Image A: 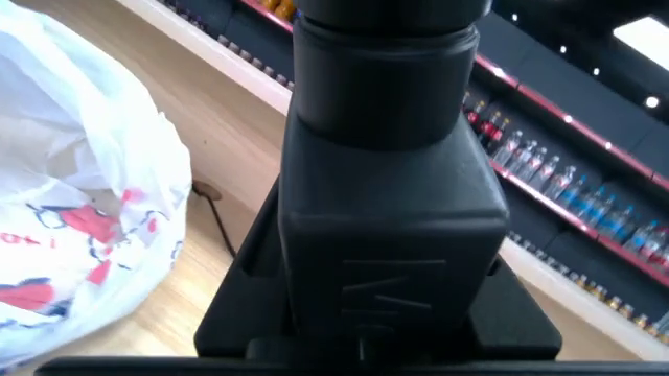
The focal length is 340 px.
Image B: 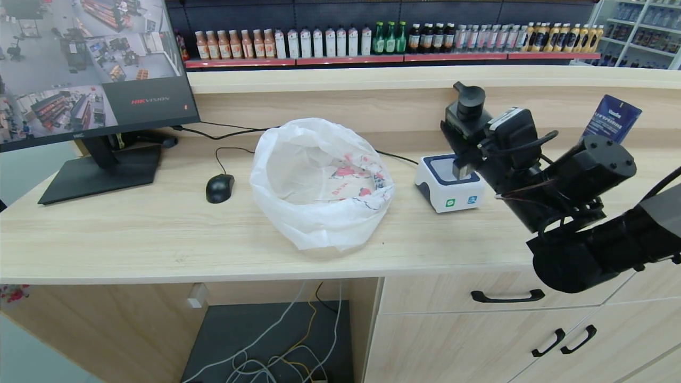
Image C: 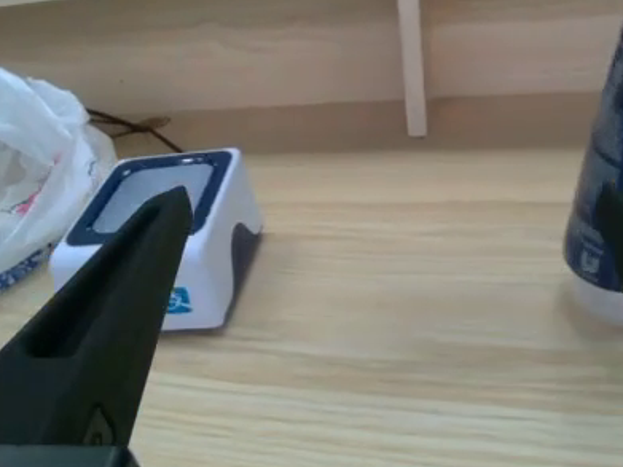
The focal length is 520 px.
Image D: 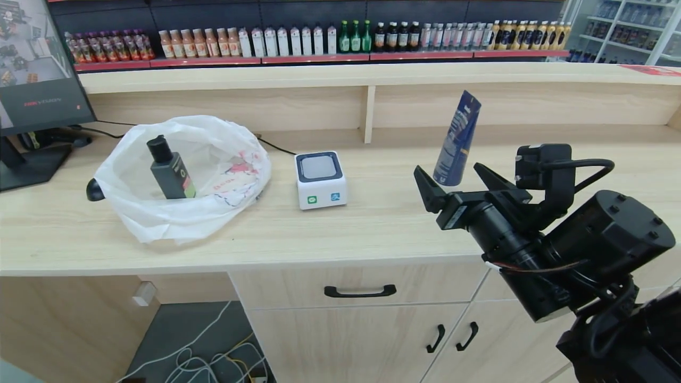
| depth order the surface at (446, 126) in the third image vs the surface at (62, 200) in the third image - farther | surface at (446, 126) in the third image |
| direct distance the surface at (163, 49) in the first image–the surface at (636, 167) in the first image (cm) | 224.8 |
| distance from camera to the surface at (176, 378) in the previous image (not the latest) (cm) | 30.5 |
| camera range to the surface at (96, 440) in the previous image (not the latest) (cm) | 8.1 |
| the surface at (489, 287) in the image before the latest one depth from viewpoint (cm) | 31.1 |
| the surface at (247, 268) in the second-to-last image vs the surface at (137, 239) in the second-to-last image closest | surface at (137, 239) in the second-to-last image |
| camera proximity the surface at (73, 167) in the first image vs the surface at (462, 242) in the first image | surface at (462, 242) in the first image |
